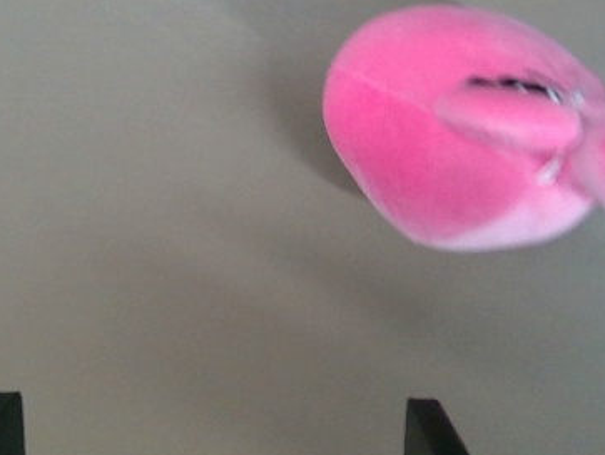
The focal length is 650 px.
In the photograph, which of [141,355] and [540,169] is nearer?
[540,169]

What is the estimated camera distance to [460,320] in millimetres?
523

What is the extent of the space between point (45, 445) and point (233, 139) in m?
0.323

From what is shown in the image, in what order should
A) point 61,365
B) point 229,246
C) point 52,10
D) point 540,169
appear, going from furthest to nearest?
point 61,365 > point 229,246 > point 52,10 > point 540,169

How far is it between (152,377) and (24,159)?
0.206 meters

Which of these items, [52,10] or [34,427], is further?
[34,427]

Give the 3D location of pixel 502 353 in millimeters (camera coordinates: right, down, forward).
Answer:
(158, 100, 533)

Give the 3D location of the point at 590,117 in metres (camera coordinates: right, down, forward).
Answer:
(0.140, -0.054, 0.322)

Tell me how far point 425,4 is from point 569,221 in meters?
0.176

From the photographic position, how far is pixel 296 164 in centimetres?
48.0

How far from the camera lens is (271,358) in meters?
0.534

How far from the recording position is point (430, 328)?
1.723 feet

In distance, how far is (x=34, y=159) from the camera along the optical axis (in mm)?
478

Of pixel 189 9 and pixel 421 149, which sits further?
pixel 189 9

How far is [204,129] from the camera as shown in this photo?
471 millimetres

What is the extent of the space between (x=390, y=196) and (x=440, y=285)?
14.9cm

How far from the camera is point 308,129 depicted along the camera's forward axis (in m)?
0.472

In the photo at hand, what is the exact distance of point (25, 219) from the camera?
0.493 metres

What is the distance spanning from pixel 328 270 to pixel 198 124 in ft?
0.492

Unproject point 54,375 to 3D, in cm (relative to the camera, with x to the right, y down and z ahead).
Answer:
(-21.0, 12.5, 54.0)

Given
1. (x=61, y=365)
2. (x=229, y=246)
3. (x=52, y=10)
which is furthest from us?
(x=61, y=365)

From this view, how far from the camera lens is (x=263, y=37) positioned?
45.0cm

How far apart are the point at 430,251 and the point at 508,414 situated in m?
0.159
